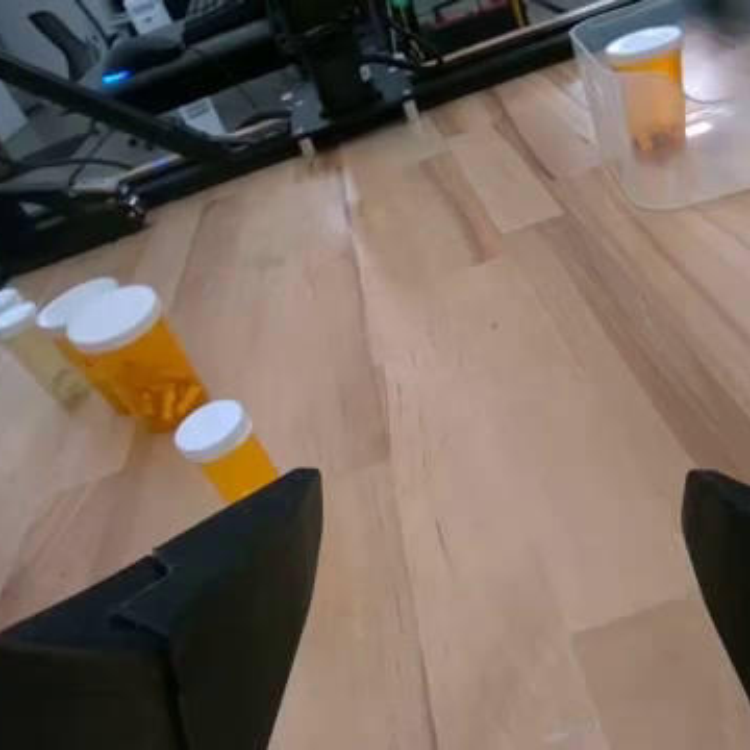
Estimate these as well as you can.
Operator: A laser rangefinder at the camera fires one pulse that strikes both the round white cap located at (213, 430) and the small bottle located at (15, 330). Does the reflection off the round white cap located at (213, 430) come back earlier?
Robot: yes
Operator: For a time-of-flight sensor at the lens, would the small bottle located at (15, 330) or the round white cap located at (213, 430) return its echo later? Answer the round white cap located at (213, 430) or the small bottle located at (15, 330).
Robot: the small bottle
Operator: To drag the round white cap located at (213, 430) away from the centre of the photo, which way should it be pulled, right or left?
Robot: left
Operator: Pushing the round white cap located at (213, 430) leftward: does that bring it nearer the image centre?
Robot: no
